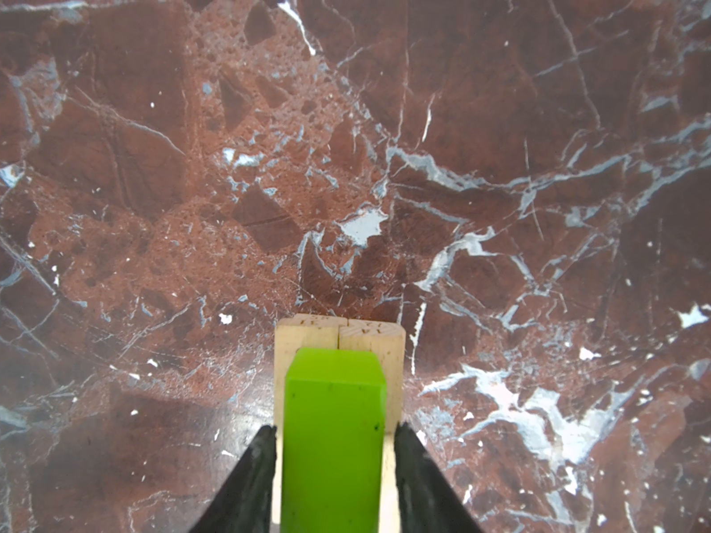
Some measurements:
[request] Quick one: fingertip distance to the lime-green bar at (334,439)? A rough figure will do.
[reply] 1 centimeter.
